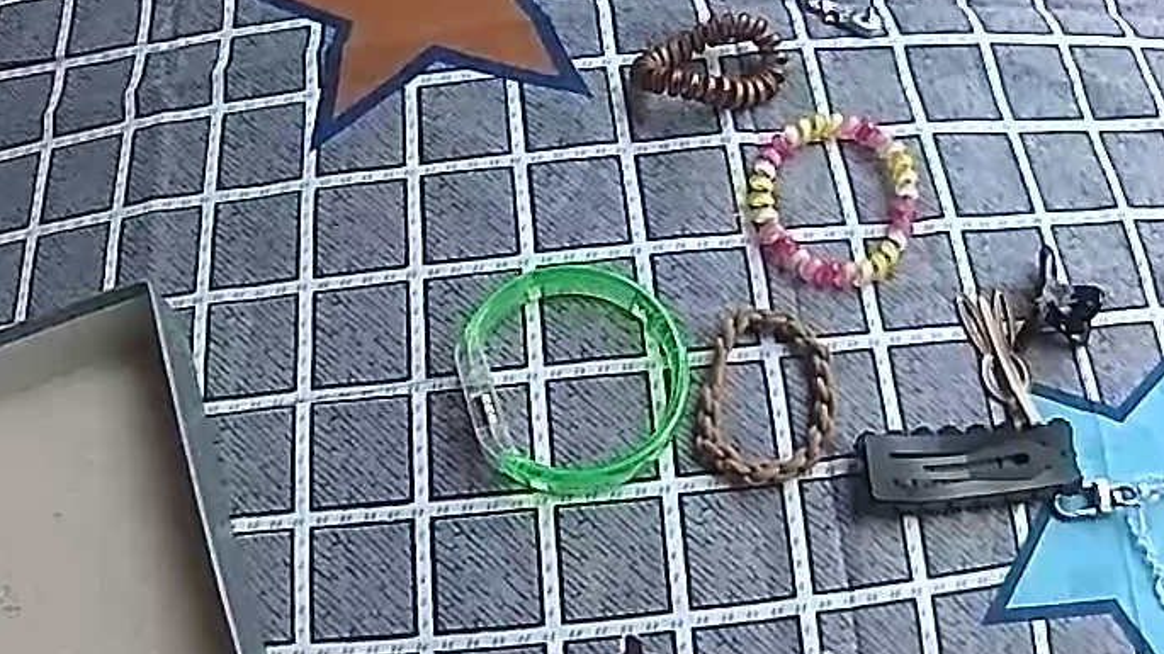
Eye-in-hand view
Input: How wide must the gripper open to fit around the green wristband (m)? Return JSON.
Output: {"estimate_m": 0.075}
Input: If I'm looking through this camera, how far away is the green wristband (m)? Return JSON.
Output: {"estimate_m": 0.360}
